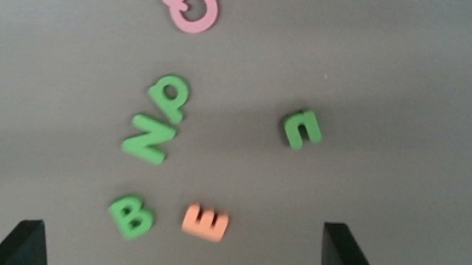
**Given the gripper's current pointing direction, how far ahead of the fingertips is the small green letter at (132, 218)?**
I'd say 18.4 cm.

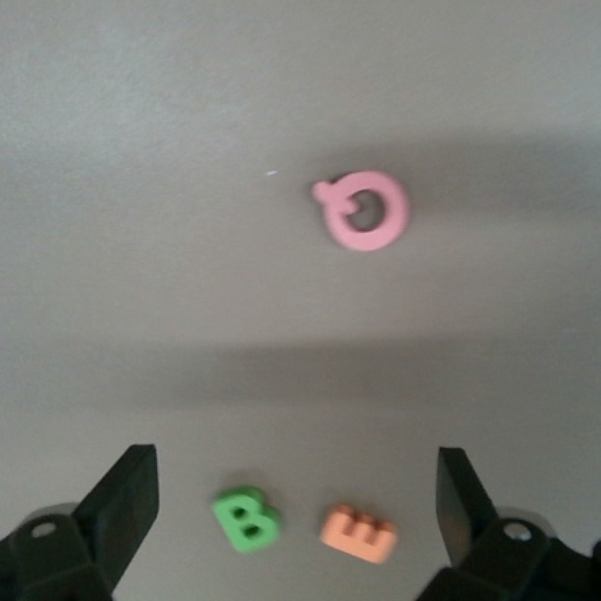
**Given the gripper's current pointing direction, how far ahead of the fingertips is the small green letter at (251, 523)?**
I'd say 8.8 cm.

